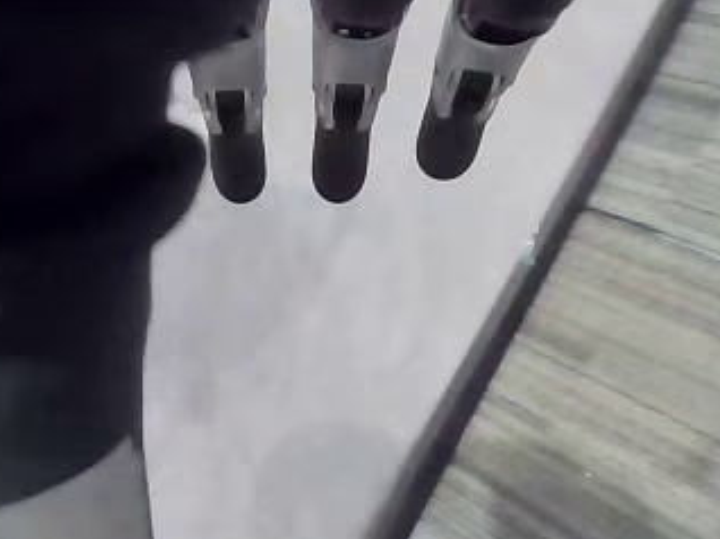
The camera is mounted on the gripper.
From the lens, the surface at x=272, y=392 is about 41.1 cm away.
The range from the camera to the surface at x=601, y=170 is 67.7 cm.
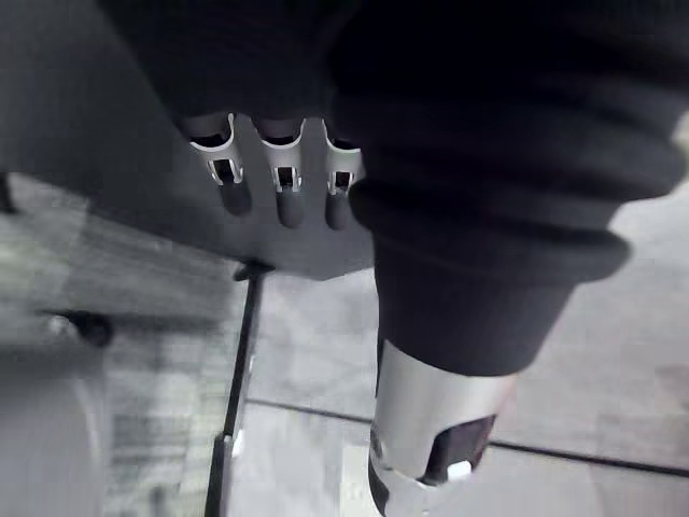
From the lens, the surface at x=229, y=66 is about 7.0 cm away.
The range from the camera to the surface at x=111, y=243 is 60.5 cm.
